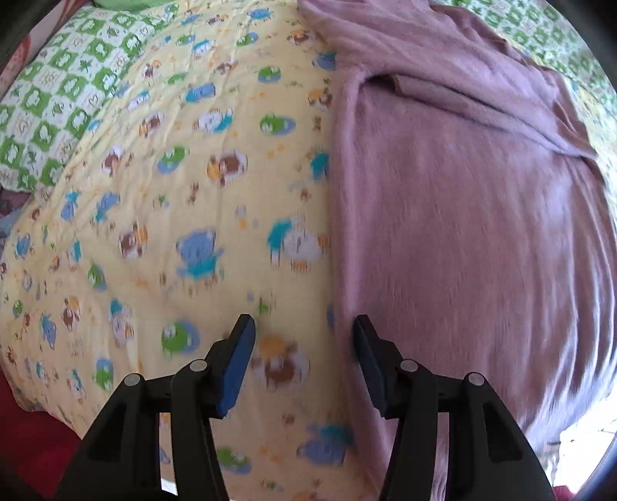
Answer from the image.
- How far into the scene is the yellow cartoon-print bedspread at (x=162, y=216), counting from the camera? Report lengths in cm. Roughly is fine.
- 14cm
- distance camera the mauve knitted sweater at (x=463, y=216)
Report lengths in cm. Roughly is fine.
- 13cm
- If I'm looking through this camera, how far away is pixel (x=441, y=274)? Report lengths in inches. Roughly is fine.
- 5in
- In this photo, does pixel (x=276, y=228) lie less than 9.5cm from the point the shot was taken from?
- no
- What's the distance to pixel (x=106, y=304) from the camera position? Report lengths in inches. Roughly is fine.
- 5in
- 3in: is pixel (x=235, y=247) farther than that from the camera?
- yes
